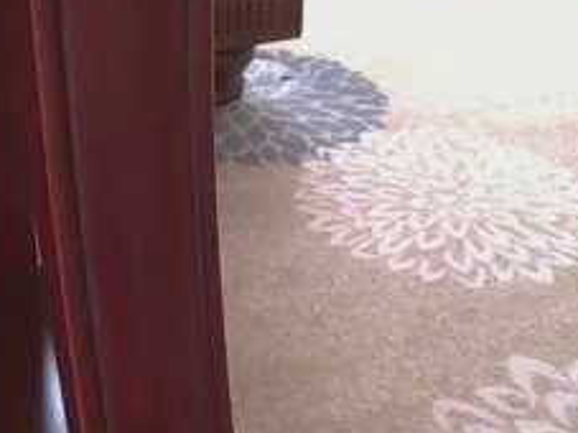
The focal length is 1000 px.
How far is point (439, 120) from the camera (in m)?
1.211
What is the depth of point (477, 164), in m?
1.124
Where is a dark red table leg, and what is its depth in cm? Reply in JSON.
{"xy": [118, 118], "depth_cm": 35.6}
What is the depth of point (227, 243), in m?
0.970
